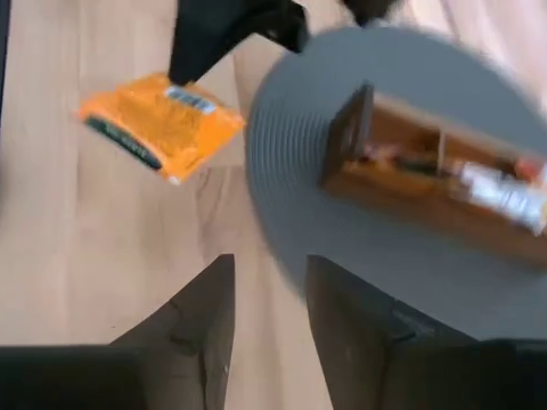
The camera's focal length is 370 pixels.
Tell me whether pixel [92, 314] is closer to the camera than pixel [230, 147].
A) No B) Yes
B) Yes
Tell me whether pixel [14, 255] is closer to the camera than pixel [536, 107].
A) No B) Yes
B) Yes
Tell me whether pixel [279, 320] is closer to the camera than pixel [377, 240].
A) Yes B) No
A) Yes
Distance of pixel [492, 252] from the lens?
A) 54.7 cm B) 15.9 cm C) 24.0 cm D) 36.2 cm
D) 36.2 cm
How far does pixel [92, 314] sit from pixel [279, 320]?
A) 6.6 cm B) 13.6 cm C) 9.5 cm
B) 13.6 cm
